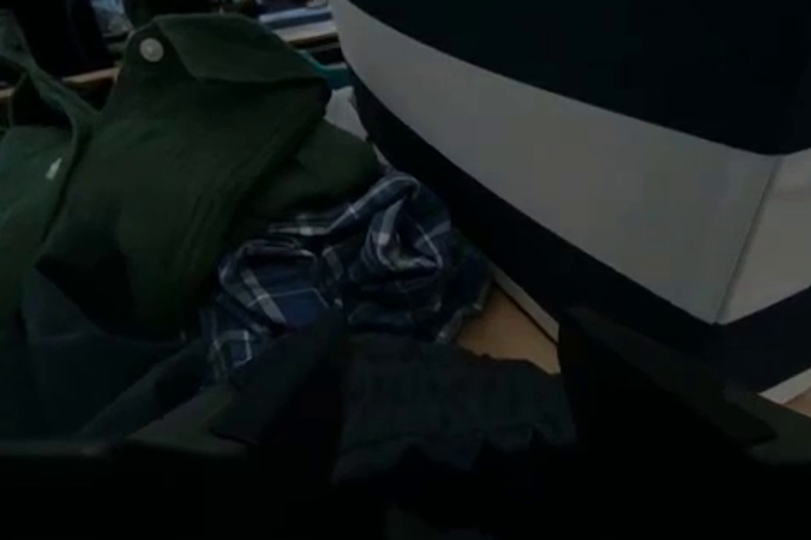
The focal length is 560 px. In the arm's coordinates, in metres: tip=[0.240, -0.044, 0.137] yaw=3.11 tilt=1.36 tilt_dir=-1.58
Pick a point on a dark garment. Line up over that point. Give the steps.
Dark garment: pixel (431, 414)
Going straight down, the gripper lands at: (462, 536)
Gap right in the image ≈ -0.006 m
Gap up in the image ≈ 0.025 m
Image right, in the arm's axes = (cos(yaw), sin(yaw)) = (cos(3.11), sin(3.11)) = (-1.000, 0.032)
Image up, in the arm's axes = (-sin(yaw), cos(yaw)) = (-0.032, -1.000)
Move = gap right × image right + gap up × image up = -0.006 × (-1.000, 0.032) + 0.025 × (-0.032, -1.000) = (0.005, -0.025) m
Goal = tip + move = (0.240, -0.044) + (0.005, -0.025) = (0.245, -0.069) m
Distance to move = √(0.005² + (-0.025)²) = 0.025 m
Already lined up (within 0.02 m)? 0.025 ≥ 0.02, so no
